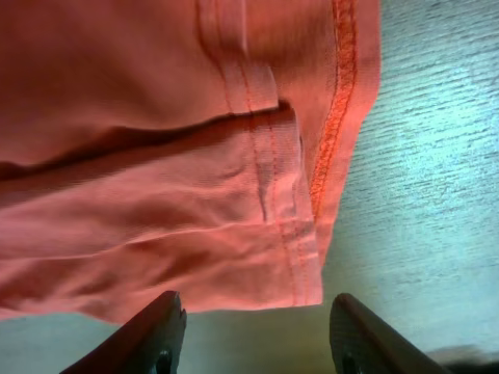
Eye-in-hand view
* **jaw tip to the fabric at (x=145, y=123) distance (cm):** 7.4
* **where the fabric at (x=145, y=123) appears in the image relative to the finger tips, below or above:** above
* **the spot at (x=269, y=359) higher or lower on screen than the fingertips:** lower
